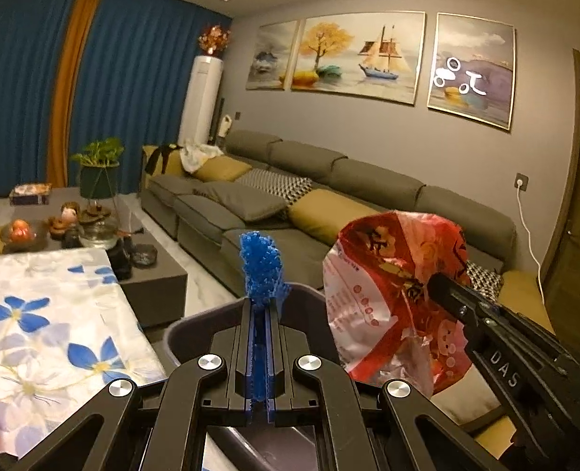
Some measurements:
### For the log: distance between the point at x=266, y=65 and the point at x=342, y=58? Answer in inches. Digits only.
37.3

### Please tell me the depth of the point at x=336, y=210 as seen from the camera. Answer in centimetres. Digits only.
166.3

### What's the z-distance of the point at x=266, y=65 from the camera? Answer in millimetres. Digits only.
2594

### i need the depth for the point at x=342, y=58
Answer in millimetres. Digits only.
2011

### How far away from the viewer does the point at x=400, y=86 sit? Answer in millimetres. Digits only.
1743

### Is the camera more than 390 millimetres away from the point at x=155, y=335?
Yes

